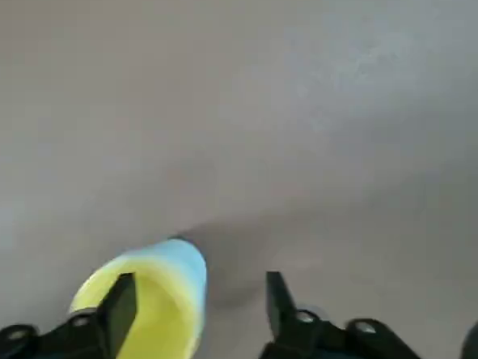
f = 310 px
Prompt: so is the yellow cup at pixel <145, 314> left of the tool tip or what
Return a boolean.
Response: True

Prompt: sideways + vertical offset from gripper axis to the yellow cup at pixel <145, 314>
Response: 0.033 m left, 0.026 m down

